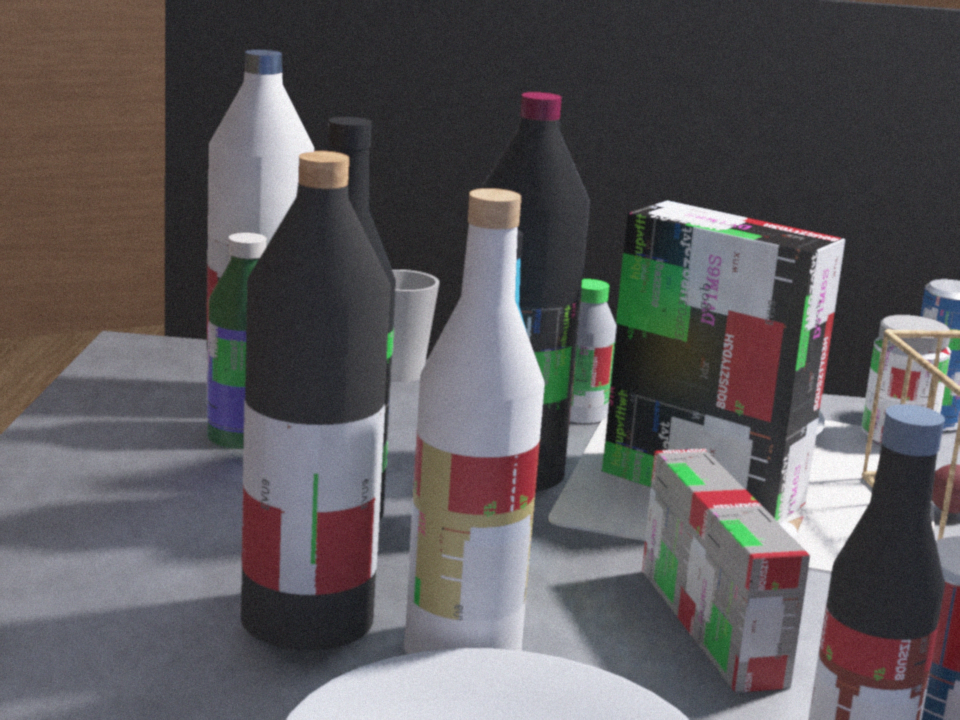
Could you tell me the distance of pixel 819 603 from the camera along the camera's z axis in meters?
1.121

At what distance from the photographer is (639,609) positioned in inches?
43.07

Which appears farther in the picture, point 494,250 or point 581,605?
point 581,605

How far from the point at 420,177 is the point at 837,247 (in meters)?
0.689

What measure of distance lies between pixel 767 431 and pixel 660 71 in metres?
0.633

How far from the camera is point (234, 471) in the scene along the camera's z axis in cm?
127.0

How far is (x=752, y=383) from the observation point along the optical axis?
1213 millimetres

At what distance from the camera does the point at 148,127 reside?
384.4 centimetres

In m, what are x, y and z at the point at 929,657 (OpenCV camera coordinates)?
(0.242, 0.160, 0.852)

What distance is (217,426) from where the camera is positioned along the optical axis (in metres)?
1.314

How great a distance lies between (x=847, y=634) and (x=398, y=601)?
345mm

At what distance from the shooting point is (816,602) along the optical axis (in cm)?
112.2

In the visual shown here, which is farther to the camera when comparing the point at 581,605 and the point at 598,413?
the point at 598,413

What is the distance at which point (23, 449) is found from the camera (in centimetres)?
128.4

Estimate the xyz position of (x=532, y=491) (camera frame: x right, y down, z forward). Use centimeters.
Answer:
(3.2, 8.1, 97.8)

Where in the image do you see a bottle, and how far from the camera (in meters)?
[314,420], 0.959 meters

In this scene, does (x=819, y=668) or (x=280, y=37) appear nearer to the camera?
(x=819, y=668)
